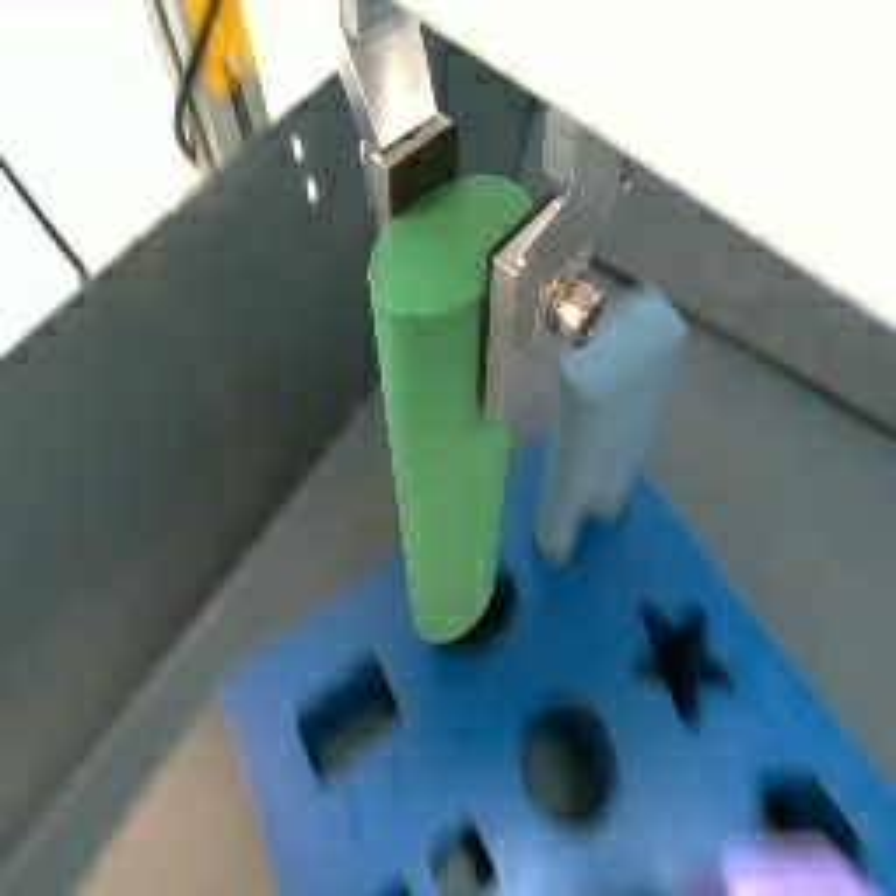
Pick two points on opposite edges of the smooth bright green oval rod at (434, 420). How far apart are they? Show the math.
Physical span ≈ 14.7 cm
Endpoints: (417, 633), (455, 183)
Apparent span = √((455 - 417)² + (633 - 183)²) = 452 px
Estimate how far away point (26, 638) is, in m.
0.254
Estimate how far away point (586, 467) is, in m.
0.232
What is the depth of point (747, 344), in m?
0.397
